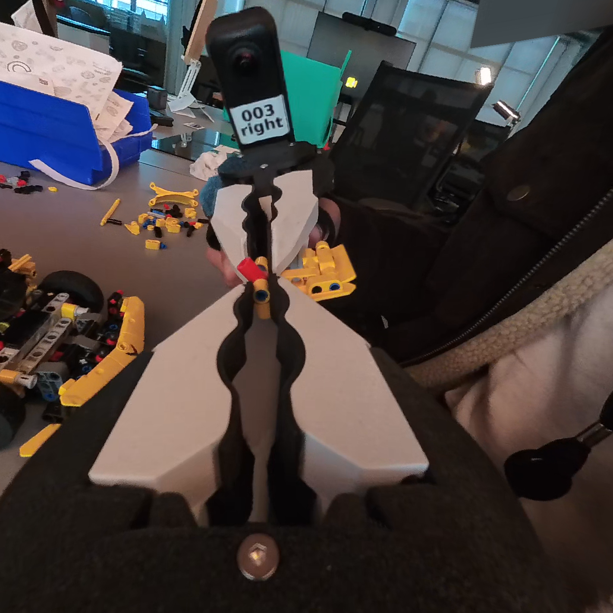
Input: How far does the red pin seen at (249,269) sit from the spot at (217,162)?
Output: About 61 cm
Input: What's the depth to the blue bin seen at (0,116)?
Output: About 40 cm
Input: I need to know which is nearer the camera, the spot at (270,230) or the red pin seen at (249,269).
Output: The red pin seen at (249,269)
Input: Length of the straight line joining the blue bin seen at (0,116) and the yellow connector seen at (261,297)?
Output: About 51 cm
Input: Give me the range from the camera to the spot at (217,162).
Output: About 67 cm
Input: distance from camera to the yellow brick sub-assembly seen at (323,268)?
Output: About 17 cm
Input: How far back from the lens is the yellow connector seen at (261,297)?
Output: About 14 cm
Input: between the spot at (213,86) and the spot at (439,108) which is further from camera
Output: The spot at (213,86)
